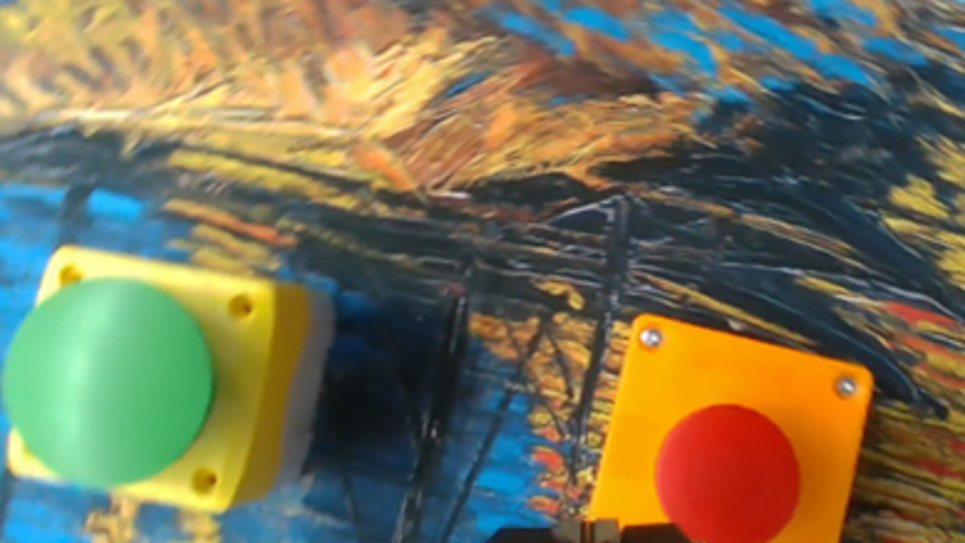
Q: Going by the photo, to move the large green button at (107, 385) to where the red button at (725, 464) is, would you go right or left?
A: right
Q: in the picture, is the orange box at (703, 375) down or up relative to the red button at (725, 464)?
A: up
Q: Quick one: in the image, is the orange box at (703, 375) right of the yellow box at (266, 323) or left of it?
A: right
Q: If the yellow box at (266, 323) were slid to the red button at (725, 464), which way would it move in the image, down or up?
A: down
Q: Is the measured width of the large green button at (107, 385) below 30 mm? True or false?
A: false
